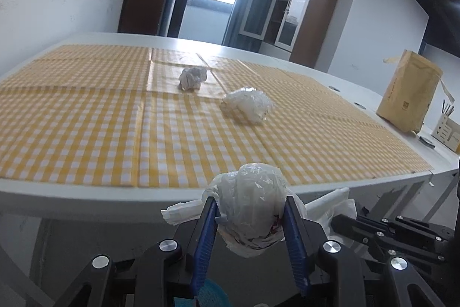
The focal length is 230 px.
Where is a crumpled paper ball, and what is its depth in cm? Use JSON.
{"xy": [192, 78], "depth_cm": 47.3}
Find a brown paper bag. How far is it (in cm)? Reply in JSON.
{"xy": [409, 90], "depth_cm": 75.5}
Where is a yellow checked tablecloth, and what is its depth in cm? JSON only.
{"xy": [97, 126], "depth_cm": 27.5}
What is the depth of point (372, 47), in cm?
253.9
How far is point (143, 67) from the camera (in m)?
0.55
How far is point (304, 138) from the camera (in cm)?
44.1
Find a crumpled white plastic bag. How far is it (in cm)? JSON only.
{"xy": [252, 200], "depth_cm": 11.3}
